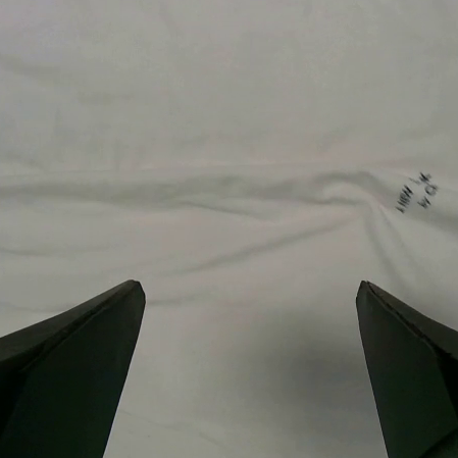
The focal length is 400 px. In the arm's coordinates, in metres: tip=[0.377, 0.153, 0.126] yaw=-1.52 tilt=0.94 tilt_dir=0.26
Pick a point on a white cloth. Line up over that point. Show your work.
White cloth: pixel (229, 152)
Where the gripper would land: (304, 278)
Error right in the image ~ -0.051 m
Error up in the image ~ 0.083 m
Image right, in the arm's axes = (cos(yaw), sin(yaw)) = (cos(-1.52), sin(-1.52)) = (0.051, -0.999)
Image up, in the arm's axes = (-sin(yaw), cos(yaw)) = (0.999, 0.051)
Move = error right * image right + error up * image up = -0.051 * (0.051, -0.999) + 0.083 * (0.999, 0.051) = (0.080, 0.055) m
Target = tip + move = (0.377, 0.153) + (0.080, 0.055) = (0.457, 0.208) m
Length of the move = sqrt(0.080**2 + 0.055**2) = 0.097 m
Lined up already (within 0.02 m)? 0.097 >= 0.02, so no
